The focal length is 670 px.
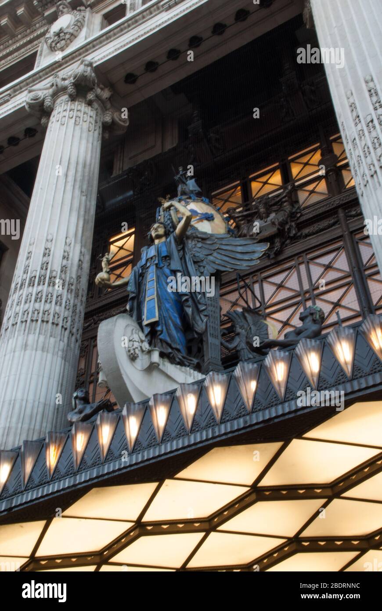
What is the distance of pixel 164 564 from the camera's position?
1191 cm

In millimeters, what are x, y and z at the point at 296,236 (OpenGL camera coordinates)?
(2903, 1909, -18406)

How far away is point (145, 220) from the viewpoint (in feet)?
75.5

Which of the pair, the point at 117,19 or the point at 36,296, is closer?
the point at 36,296

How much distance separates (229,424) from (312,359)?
1.45 meters

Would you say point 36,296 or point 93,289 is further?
point 93,289

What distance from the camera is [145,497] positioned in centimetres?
1041

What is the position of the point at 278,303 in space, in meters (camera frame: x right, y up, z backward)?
(2.24, 0.05, -17.08)

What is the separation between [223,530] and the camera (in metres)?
11.2

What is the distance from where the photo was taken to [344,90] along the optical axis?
42.5ft

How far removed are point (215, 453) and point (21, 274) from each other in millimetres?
8073

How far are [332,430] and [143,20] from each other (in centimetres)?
1507

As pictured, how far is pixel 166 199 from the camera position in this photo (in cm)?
1856

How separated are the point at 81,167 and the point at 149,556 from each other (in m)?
10.3

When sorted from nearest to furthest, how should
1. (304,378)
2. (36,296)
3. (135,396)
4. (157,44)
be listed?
(304,378), (135,396), (36,296), (157,44)

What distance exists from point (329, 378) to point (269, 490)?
262 cm

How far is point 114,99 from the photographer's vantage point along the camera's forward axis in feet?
67.2

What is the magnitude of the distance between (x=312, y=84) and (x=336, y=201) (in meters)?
5.27

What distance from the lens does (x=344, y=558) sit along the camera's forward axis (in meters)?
11.7

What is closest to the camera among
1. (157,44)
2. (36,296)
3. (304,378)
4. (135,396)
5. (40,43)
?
(304,378)

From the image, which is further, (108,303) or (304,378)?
(108,303)

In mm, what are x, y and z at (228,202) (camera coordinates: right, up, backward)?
(1207, 3296, -21438)

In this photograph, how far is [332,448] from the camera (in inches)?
381
